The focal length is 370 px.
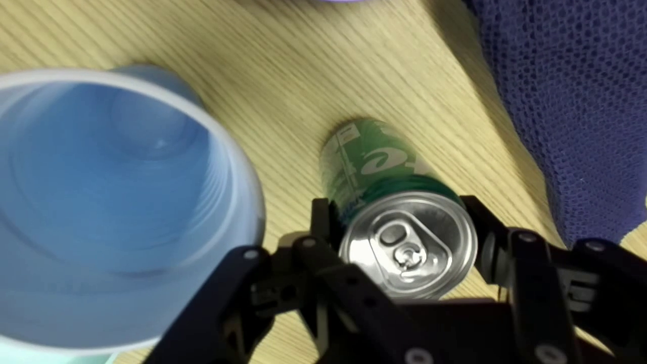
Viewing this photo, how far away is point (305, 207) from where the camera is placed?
247 mm

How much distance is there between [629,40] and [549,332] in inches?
7.29

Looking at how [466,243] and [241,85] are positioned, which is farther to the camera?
[241,85]

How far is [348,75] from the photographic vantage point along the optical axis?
0.215m

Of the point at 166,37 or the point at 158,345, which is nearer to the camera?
the point at 158,345

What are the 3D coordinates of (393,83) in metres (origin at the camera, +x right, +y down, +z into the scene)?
(0.040, -0.059, 0.220)

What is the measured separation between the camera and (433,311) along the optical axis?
0.311ft

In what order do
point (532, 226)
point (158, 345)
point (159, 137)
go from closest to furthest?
1. point (158, 345)
2. point (159, 137)
3. point (532, 226)

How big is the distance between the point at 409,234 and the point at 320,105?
11.1 centimetres

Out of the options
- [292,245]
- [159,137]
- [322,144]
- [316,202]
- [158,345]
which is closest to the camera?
[158,345]

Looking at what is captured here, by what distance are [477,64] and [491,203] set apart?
99 millimetres

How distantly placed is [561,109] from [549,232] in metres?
0.111

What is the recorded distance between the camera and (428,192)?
0.133 metres

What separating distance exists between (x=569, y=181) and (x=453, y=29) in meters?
0.121

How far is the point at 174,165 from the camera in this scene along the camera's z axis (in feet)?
0.630

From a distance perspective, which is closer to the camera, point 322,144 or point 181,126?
point 181,126

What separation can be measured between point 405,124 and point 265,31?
9.9cm

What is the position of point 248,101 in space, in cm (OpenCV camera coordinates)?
(-4.5, -4.6, 21.4)

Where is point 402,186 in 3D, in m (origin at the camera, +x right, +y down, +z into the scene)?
(0.028, 0.002, 0.135)

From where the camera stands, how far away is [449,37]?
0.213 metres

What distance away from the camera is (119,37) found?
19.3 centimetres

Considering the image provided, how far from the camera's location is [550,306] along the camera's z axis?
87 millimetres

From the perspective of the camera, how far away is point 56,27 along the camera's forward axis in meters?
0.187
